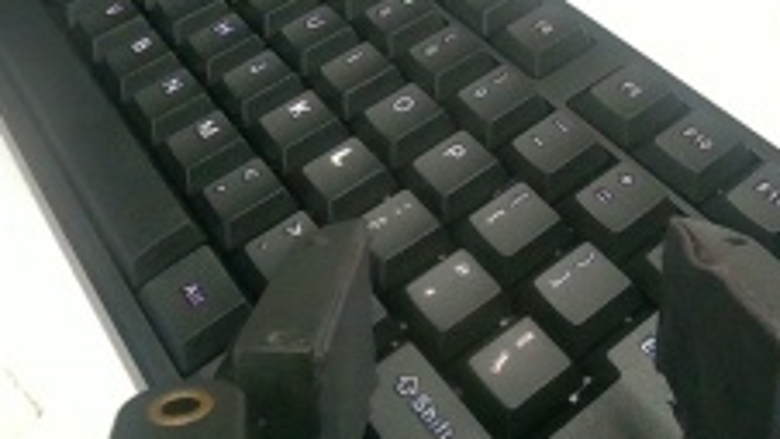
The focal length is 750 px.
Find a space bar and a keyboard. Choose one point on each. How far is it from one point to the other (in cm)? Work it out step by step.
Space bar: at (150, 233), depth ≈ 15.4 cm
Keyboard: at (277, 63), depth ≈ 17.7 cm
Difference in the image plane ≈ 4.5 cm
Depth difference = 17.7 - 15.4 = 2.3 cm
Total distance = √(difference in the image plane² + depth difference²) = √(4.5² + 2.3²) = 5.1 cm
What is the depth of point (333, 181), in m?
0.155
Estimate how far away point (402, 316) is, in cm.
14.1
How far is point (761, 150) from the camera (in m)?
0.153
